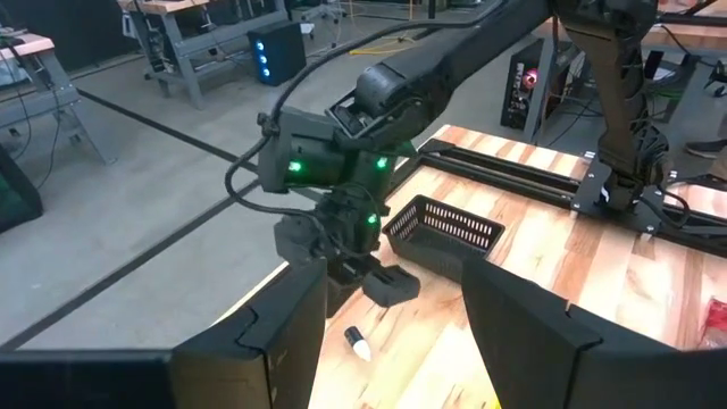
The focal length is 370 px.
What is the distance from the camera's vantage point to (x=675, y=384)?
43 millimetres

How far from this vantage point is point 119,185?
8.299 ft

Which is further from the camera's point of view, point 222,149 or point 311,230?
point 222,149

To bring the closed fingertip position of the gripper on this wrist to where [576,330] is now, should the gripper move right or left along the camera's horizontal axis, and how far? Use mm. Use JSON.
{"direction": "right", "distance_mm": 27}

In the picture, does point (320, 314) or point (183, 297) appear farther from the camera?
point (183, 297)

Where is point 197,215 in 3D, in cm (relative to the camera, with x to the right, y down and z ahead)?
(-101.0, 4.3, 219.4)

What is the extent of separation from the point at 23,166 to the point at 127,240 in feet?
5.233

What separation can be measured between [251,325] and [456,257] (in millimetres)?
547

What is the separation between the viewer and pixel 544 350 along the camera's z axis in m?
0.067

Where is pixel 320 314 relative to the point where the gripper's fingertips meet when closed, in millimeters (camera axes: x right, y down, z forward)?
(-21, 8, -17)

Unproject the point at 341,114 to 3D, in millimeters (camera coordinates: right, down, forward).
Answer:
(-24, -91, 357)

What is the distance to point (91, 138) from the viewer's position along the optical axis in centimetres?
272.4

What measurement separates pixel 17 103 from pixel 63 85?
0.290m

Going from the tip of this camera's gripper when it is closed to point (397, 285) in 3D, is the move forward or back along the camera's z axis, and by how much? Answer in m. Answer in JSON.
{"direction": "forward", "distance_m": 0.235}

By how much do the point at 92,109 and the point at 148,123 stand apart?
904 millimetres

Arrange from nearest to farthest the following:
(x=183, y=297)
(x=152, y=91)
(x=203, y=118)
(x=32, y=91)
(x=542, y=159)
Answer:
(x=542, y=159), (x=183, y=297), (x=32, y=91), (x=203, y=118), (x=152, y=91)

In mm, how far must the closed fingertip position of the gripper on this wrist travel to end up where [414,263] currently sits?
484

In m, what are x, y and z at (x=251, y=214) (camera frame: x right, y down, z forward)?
(-0.671, 0.036, 2.161)

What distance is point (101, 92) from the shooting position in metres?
4.104

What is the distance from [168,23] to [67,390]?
4093 mm

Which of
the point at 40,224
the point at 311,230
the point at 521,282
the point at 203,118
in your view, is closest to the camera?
the point at 521,282

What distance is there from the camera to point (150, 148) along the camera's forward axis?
2.936 meters

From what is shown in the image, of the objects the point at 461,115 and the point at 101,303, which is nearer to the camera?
the point at 101,303

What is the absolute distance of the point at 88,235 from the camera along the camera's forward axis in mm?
2116

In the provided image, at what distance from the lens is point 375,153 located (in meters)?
0.350

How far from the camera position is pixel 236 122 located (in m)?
3.219

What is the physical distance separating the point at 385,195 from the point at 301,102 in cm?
328.5
